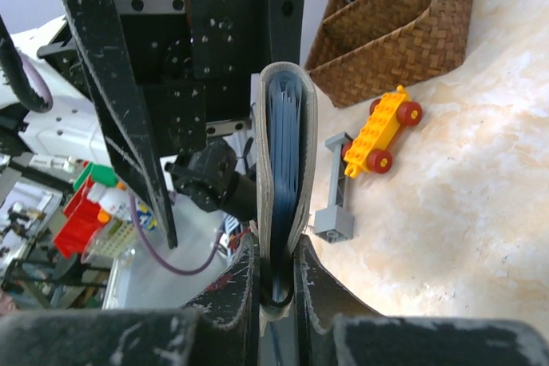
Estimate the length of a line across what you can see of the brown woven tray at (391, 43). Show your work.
Physical span ≈ 20.7 cm
Edges: (309, 53), (464, 53)
Apparent span = 464 − 309 = 155 px
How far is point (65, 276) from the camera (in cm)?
244.0
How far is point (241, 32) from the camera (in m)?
0.188
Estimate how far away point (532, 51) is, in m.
0.329
